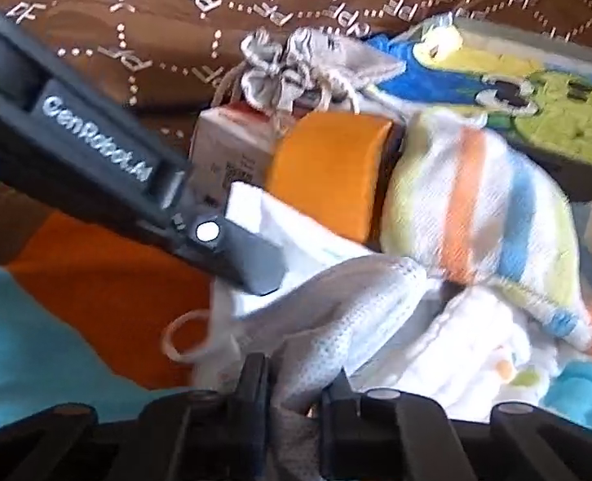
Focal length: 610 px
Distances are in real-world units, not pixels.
**Question:** Could you work out the distance between the spot at pixel column 1, row 28 and the spot at pixel column 209, row 143? A rough figure will do. Tell me briefly.
**Answer:** Roughly 223 millimeters.

**Question:** How far does the spot at pixel column 217, row 137 sit from the spot at pixel column 83, row 280? A rough figure will do. Tell me briefly.
**Answer:** Just about 115 millimeters.

**Question:** how far away is the spot at pixel column 205, row 314 from the spot at pixel column 79, row 290
A rough figure will do. Tell me briefly.
**Answer:** ~56 millimeters

**Question:** camera to the spot at pixel column 209, row 143 distance pls
A rough figure will do. Tell me briefly.
**Answer:** 328 millimeters from the camera.

